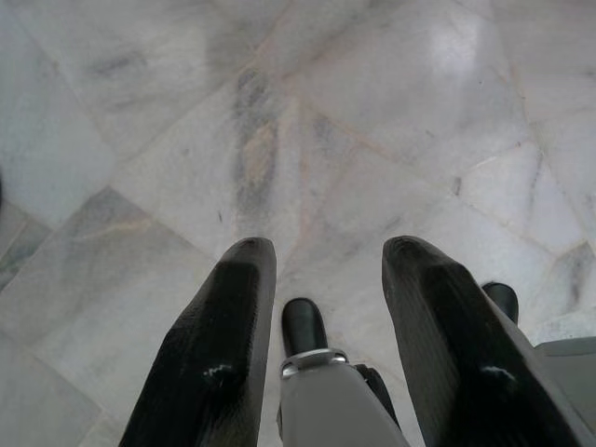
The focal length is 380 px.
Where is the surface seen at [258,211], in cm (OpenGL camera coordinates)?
(-7.3, 1.8, -67.2)

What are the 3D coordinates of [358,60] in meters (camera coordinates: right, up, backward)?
(0.108, 0.296, -0.696)

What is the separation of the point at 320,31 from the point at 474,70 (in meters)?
0.291

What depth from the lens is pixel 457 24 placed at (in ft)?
2.304

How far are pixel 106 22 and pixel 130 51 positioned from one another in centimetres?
9.5

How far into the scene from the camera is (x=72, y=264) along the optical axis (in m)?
0.697

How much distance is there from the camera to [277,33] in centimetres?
71.2

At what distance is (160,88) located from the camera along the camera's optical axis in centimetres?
71.7

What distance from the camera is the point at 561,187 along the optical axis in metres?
0.647

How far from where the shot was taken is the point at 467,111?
676mm

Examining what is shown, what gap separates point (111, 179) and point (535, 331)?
78.6 centimetres

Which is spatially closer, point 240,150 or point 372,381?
point 372,381

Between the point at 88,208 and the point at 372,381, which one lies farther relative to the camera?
the point at 88,208

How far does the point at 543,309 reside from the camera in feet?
2.040

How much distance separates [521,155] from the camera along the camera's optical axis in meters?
0.659

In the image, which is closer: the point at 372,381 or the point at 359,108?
the point at 372,381

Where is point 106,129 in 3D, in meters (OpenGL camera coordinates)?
(-0.364, 0.174, -0.715)

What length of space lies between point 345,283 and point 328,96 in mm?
337

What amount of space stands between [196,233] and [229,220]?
0.065m

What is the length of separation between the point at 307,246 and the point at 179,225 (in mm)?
234

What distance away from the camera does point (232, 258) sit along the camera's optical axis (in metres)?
0.089
